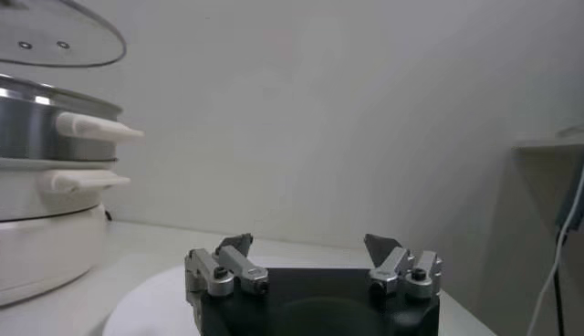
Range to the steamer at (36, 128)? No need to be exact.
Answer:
Roughly 0.29m
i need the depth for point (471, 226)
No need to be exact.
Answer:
Roughly 0.71m
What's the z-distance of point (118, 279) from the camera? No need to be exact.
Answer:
Roughly 0.39m
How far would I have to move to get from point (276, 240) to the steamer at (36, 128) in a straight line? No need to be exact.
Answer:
Roughly 0.48m
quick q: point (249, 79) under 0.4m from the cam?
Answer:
No
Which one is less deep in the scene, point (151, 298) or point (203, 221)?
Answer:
Point (151, 298)
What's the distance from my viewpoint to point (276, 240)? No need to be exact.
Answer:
Roughly 0.67m
